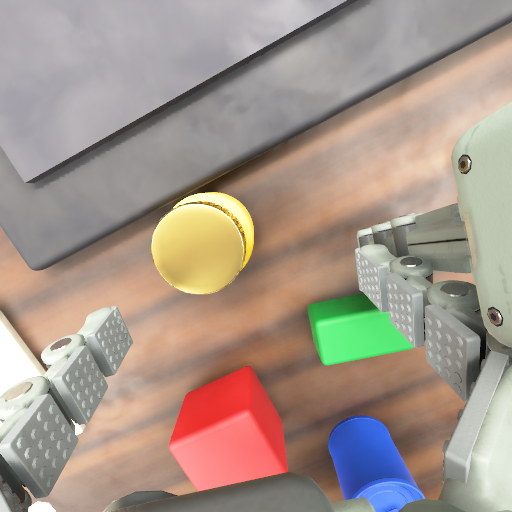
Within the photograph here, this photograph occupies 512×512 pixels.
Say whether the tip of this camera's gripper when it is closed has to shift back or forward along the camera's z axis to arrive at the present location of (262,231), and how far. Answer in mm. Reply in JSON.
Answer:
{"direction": "forward", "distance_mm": 73}

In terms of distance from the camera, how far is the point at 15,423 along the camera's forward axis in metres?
0.087

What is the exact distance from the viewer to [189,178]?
19.6 cm

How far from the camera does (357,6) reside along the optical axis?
0.175 m

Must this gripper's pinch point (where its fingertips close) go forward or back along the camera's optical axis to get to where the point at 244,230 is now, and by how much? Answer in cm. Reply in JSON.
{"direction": "forward", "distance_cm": 2.7}

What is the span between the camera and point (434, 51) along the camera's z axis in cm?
18.0

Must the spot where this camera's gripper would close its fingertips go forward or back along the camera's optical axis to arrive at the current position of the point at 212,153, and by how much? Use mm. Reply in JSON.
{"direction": "forward", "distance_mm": 44}

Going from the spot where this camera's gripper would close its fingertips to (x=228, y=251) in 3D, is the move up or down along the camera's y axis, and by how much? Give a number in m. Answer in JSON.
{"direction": "up", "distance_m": 0.022}

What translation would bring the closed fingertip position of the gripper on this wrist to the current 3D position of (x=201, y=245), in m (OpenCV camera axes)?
(-0.019, -0.025, 0.002)

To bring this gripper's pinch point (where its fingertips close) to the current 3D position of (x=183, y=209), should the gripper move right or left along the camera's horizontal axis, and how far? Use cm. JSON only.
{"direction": "left", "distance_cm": 2.8}

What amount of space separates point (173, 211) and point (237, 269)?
4.2 centimetres

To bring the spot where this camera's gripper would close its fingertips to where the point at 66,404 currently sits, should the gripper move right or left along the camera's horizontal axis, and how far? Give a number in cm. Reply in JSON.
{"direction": "left", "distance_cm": 5.8}

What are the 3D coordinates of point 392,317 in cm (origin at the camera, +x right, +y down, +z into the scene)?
(5.3, 2.4, 11.8)

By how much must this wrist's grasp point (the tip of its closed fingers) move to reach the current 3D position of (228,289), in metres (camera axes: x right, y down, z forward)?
(-0.013, 0.006, 0.083)

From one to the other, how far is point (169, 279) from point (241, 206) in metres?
0.067

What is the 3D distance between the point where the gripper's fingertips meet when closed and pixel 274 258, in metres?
0.083

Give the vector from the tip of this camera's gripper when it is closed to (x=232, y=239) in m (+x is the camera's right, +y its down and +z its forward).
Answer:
(-0.004, -0.028, 0.002)

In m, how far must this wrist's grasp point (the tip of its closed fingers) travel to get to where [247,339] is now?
0.103

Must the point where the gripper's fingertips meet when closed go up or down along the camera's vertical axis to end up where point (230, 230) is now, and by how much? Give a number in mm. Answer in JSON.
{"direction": "up", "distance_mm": 33}
